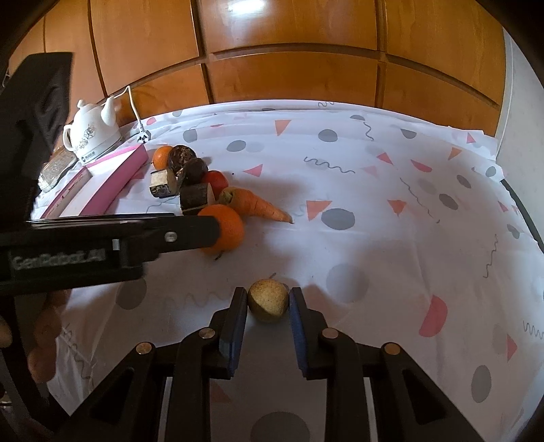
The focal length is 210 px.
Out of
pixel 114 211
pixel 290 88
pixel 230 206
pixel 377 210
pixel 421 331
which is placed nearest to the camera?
pixel 421 331

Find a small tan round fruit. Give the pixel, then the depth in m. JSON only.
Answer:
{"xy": [268, 299], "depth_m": 0.114}

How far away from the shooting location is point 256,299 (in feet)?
0.377

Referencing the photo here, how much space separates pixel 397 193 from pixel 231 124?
0.268 metres

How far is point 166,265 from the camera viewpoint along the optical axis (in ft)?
0.515

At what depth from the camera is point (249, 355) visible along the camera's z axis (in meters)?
0.106

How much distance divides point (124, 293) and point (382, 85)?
539mm

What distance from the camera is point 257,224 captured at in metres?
0.181

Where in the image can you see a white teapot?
[92, 136]

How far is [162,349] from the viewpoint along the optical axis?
2.73 inches

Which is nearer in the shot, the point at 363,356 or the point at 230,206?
the point at 363,356

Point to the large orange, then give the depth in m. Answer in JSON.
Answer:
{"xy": [228, 228], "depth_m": 0.144}

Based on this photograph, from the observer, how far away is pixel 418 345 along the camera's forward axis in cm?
9.5

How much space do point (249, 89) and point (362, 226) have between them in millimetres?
405

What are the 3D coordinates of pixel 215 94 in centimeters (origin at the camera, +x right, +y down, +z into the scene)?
(-12.4, -34.1, 40.4)

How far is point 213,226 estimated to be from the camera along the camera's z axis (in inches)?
4.81

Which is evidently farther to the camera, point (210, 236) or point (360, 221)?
point (360, 221)

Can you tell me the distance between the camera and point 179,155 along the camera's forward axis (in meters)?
0.231

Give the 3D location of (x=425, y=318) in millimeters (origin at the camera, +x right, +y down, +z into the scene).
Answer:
(110, 56, 106)

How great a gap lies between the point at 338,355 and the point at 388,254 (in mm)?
114
